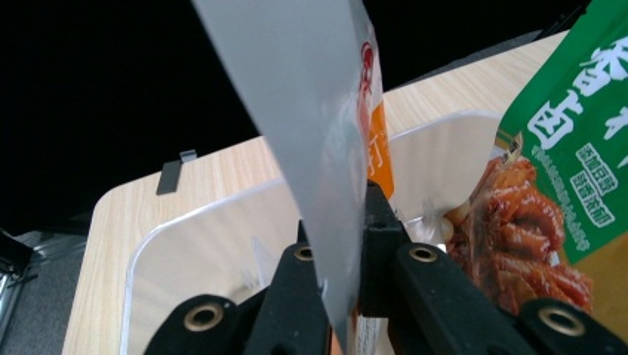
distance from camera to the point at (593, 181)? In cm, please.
~12 centimeters
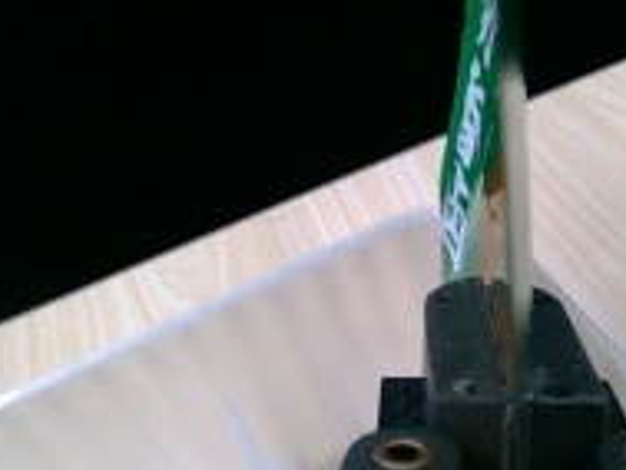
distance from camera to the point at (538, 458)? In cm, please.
~7 centimeters
